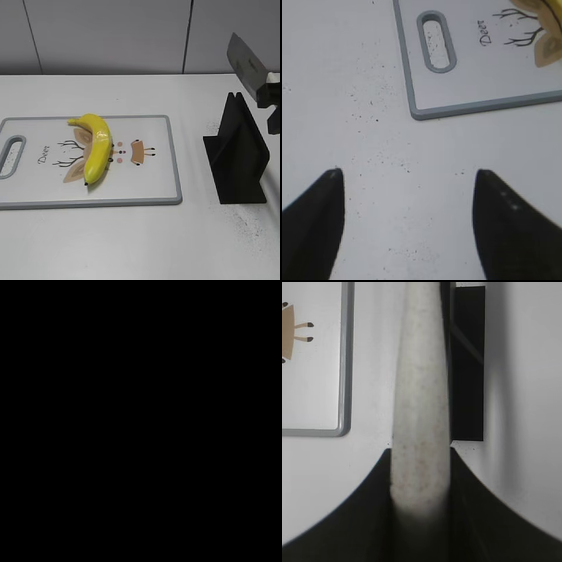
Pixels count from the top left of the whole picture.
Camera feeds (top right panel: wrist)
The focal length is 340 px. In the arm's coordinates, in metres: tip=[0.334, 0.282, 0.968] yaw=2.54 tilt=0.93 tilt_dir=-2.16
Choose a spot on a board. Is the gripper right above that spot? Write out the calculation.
Board: at (469, 98)
Spot straight below the gripper: (408, 272)
Gap right in the picture: about 0.070 m
Gap up in the picture: about 0.179 m
Picture right, in the arm's axes = (cos(yaw), sin(yaw)) = (cos(2.54), sin(2.54)) = (-0.824, 0.566)
Picture up, in the arm's axes = (-sin(yaw), cos(yaw)) = (-0.566, -0.824)
Move = gap right * picture right + gap up * picture up = 0.070 * (-0.824, 0.566) + 0.179 * (-0.566, -0.824) = (-0.159, -0.108) m
Target = tip + move = (0.334, 0.282) + (-0.159, -0.108) = (0.175, 0.174) m
Distance to move = sqrt((-0.159)^2 + (-0.108)^2) = 0.192 m
Lined up (within 0.02 m)? 0.192 >= 0.02, so no
